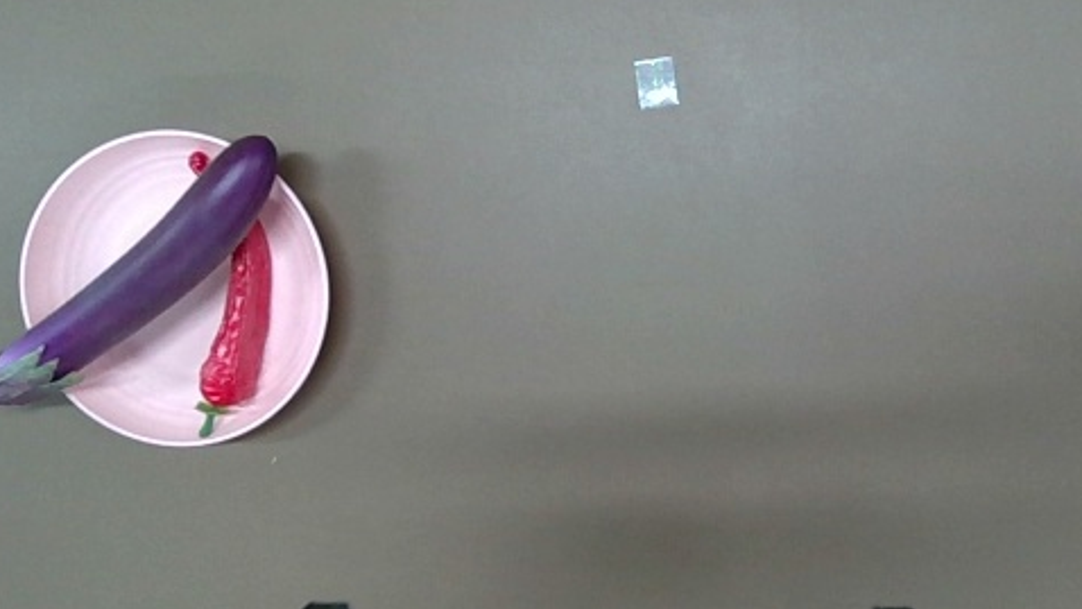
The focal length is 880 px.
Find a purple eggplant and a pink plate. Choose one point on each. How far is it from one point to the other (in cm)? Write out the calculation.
Purple eggplant: at (222, 202), depth ~ 50.6 cm
Pink plate: at (136, 390), depth ~ 57.1 cm
Offset in the image plane ~ 14.8 cm
Depth offset = 57.1 - 50.6 = 6.5 cm
Distance = sqrt(offset in the image plane**2 + depth offset**2) = sqrt(14.8**2 + 6.5**2) = 16.2 cm
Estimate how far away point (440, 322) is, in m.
0.563
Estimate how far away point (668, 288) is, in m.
0.554
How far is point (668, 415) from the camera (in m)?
0.560
